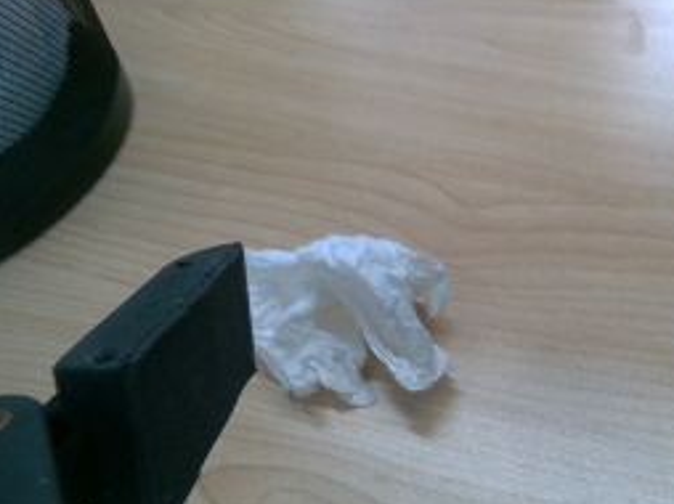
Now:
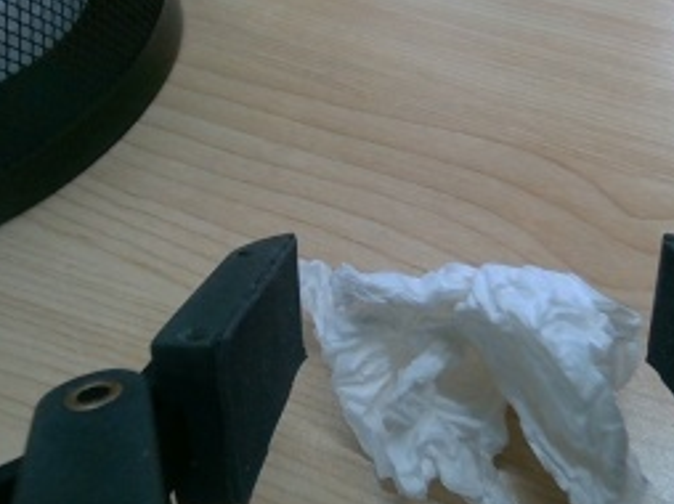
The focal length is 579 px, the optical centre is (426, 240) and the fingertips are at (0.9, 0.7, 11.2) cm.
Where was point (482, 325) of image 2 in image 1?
[328, 272]
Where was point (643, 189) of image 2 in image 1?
[474, 188]
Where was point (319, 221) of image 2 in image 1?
[241, 234]
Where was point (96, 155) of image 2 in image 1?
[68, 206]
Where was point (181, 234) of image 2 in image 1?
[140, 255]
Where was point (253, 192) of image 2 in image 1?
[192, 219]
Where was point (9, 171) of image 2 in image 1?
[4, 222]
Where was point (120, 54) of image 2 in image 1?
[82, 131]
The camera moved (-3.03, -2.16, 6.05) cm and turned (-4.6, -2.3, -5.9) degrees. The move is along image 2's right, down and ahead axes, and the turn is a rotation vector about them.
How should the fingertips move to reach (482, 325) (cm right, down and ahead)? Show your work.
Match in image 1: (328, 272)
Lens distortion: small
Without the rotation = (328, 272) rotated by (4.6, 2.3, 5.9) degrees = (351, 217)
Shift in x = 351 − 482 = -131 px
Pixels from centre = 351 − 426 = -75 px
Depth = (focal length × move right − pixels from centre × move ahead) / shift = (579 × (-3.03) − (-75) × 6.05) / (-131) = (-1754.37 − (-453.75)) / (-131) = -1300.62 / (-131) = 9.9 cm
Right of the camera = (x − centre x) × depth / focal length = (482 − 426) × 9.9 / 579 = 1.0 cm
Down from the camera = (y − centre y) × depth / focal length = (325 − 240) × 9.9 / 579 = 1.5 cm
From the fingertips = (right, down, depth) − fingertips = (1.0, 1.5, 9.9) − (0.9, 0.7, 11.2) = (0.1, 0.8, -1.3) cm
Is that point where the fingertips would close? yes
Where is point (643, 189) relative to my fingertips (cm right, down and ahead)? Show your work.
Match in image 1: (474, 188)
Lens distortion: small
Without the rotation = (474, 188) rotated by (4.6, 2.3, 5.9) degrees = (506, 147)
Shift in x = 506 − 643 = -137 px
Pixels from centre = 506 − 426 = 80 px
Depth = (focal length × move right − pixels from centre × move ahead) / shift = (579 × (-3.03) − 80 × 6.05) / (-137) = (-1754.37 − 484) / (-137) = -2238.37 / (-137) = 16.3 cm
Right of the camera = (x − centre x) × depth / focal length = (643 − 426) × 16.3 / 579 = 6.1 cm
Down from the camera = (y − centre y) × depth / focal length = (189 − 240) × 16.3 / 579 = -1.4 cm
From the fingertips = (right, down, depth) − fingertips = (6.1, -1.4, 16.3) − (0.9, 0.7, 11.2) = (5.2, -2.1, 5.1) cm
Is that point where the fingertips would close? no
